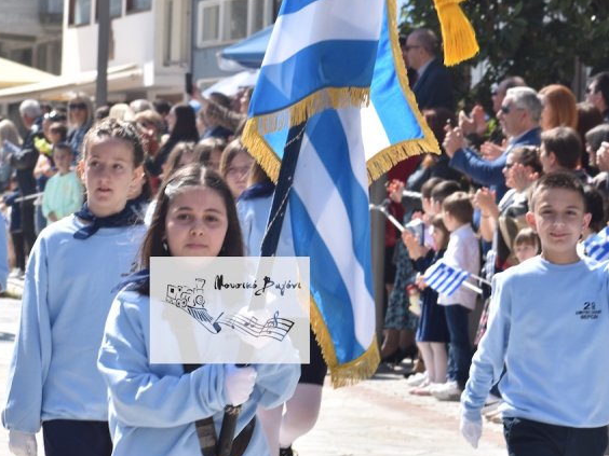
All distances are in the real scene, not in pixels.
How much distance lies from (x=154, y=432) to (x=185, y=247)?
51 centimetres

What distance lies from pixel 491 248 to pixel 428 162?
1726 mm

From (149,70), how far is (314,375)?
26639mm

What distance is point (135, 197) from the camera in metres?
6.87

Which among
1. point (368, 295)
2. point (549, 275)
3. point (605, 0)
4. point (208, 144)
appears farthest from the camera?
point (605, 0)

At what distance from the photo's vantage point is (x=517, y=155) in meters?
11.1

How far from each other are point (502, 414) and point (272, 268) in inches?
84.9

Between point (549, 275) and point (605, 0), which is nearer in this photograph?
point (549, 275)

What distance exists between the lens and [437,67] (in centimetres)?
1284

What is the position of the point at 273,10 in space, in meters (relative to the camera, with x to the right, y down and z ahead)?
(-0.48, -3.43, 28.18)

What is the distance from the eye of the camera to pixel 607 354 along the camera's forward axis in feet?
21.9

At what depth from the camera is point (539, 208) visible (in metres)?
6.72

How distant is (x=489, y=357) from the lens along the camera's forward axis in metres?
6.69

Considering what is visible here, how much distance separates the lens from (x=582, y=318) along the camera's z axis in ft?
21.8

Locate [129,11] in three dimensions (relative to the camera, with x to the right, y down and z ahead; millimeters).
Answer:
(-3563, -4407, 36338)

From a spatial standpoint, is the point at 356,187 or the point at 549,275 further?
the point at 549,275

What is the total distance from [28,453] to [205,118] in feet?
28.5

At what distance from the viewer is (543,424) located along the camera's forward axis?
660 cm

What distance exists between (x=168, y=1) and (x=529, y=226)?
24768 millimetres

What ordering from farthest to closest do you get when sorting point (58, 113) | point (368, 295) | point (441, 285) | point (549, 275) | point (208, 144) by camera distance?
point (58, 113) → point (441, 285) → point (208, 144) → point (549, 275) → point (368, 295)

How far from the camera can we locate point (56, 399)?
6204mm

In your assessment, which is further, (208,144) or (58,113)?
(58,113)

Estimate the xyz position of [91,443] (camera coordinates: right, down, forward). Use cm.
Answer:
(-74, 75, 622)
